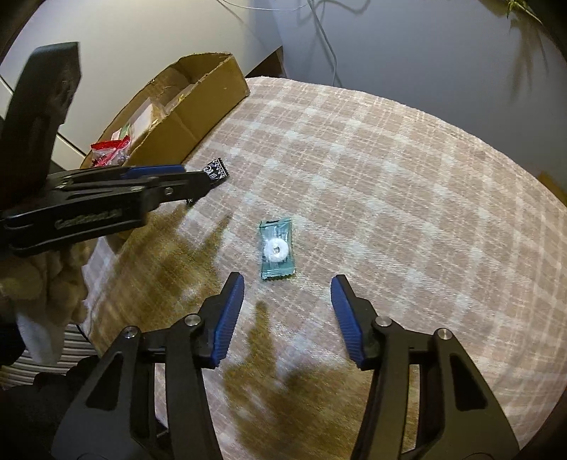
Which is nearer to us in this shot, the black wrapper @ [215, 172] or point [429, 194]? point [429, 194]
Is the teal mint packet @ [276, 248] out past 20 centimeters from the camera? no
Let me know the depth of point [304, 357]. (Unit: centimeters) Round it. 13 centimeters
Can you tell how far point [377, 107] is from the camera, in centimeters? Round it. 19 centimeters
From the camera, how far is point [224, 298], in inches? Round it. 4 inches
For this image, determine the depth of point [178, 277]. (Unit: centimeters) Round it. 17 centimeters
